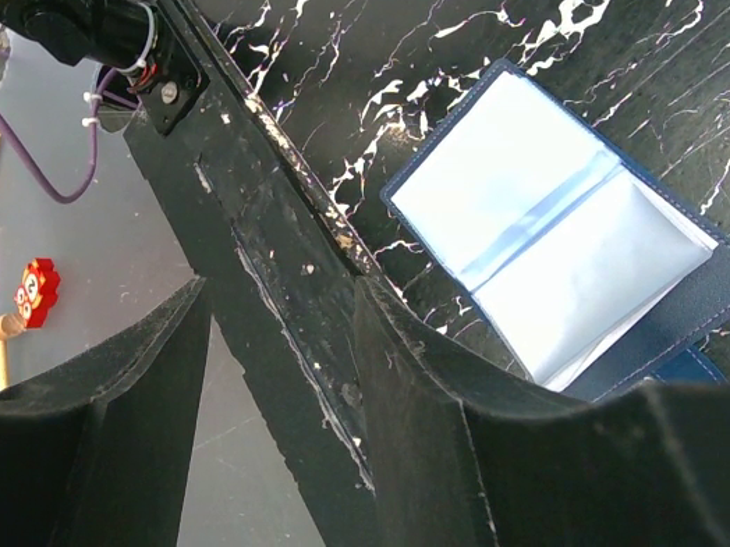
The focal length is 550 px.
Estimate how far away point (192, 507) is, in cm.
42.5
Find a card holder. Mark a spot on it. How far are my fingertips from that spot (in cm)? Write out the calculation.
Where the fingertips would meet: pixel (280, 291), depth ≈ 14.9 cm
Card holder: pixel (491, 219), depth ≈ 28.3 cm
Ahead = object depth - fingertip depth = 28.3 - 14.9 = 13.4 cm
Right of the fingertips ≈ 10.8 cm
Down from the fingertips ≈ -1.9 cm
Total distance = √(ahead² + right² + down²) = √(13.4² + 10.8² + (-1.9)²) = 17.3 cm
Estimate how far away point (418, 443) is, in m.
0.080
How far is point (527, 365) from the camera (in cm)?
25.4
